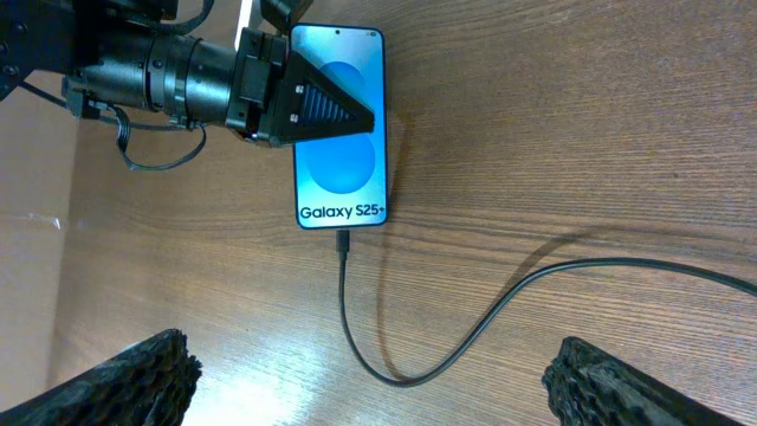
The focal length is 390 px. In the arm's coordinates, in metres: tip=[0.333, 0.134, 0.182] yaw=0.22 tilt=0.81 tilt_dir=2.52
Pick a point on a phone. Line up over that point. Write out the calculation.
Phone: pixel (340, 163)
Going straight down, the gripper lands at: (543, 299)
Error right in the image: about -0.136 m
Error up in the image: about 0.101 m
Image right, in the arm's axes = (cos(yaw), sin(yaw)) = (cos(0.22), sin(0.22)) = (0.976, 0.218)
Image up, in the arm's axes = (-sin(yaw), cos(yaw)) = (-0.218, 0.976)
Move = error right * image right + error up * image up = -0.136 * (0.976, 0.218) + 0.101 * (-0.218, 0.976) = (-0.155, 0.069) m
Target = tip + move = (0.333, 0.134) + (-0.155, 0.069) = (0.178, 0.203) m
Length of the move = sqrt((-0.155)^2 + 0.069^2) = 0.170 m
Already lined up (within 0.02 m)? 0.170 >= 0.02, so no
